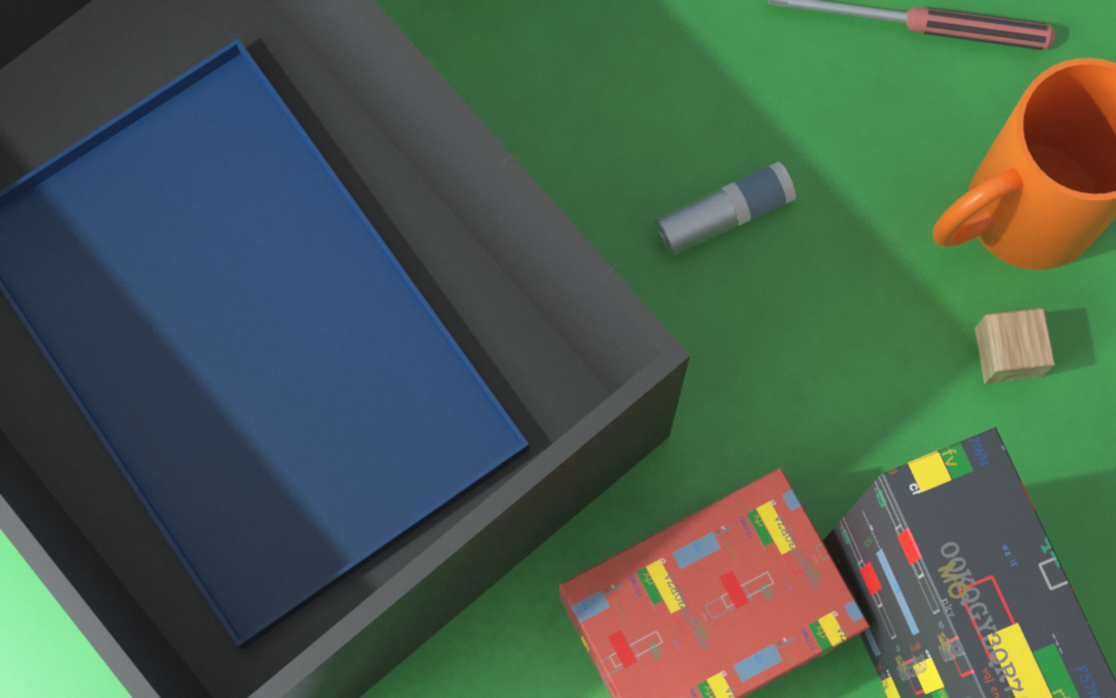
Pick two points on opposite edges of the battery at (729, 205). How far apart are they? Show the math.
True span ~ 7.3 cm
Edges: (660, 238), (790, 178)
Span in the image = sqrt((790 - 660)**2 + (238 - 178)**2) = 143 px
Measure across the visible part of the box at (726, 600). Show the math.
True span ~ 11.8 cm
Edges: (597, 669), (826, 548)
Span in the image = sqrt((826 - 597)**2 + (669 - 548)**2) = 259 px
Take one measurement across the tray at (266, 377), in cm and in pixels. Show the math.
True span ~ 26.3 cm
Edges: (95, 130), (385, 549)
Span in the image = sqrt((385 - 95)**2 + (549 - 130)**2) = 510 px
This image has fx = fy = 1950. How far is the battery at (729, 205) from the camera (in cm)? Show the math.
Depth = focal length * true span / span in the image = 1950 * 7.3 / 143 = 99.5 cm
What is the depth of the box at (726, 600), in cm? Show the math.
Depth = focal length * true span / span in the image = 1950 * 11.8 / 259 = 88.8 cm
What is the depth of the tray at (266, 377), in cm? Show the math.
Depth = focal length * true span / span in the image = 1950 * 26.3 / 510 = 100.6 cm
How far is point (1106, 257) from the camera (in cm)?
98.9
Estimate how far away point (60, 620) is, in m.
0.948
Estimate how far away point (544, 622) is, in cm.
94.6
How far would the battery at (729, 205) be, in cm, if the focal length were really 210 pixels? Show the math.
Depth = focal length * true span / span in the image = 210 * 7.3 / 143 = 10.7 cm
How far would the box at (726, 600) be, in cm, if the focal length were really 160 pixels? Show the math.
Depth = focal length * true span / span in the image = 160 * 11.8 / 259 = 7.3 cm
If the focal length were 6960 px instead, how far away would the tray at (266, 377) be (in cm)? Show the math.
Depth = focal length * true span / span in the image = 6960 * 26.3 / 510 = 358.9 cm
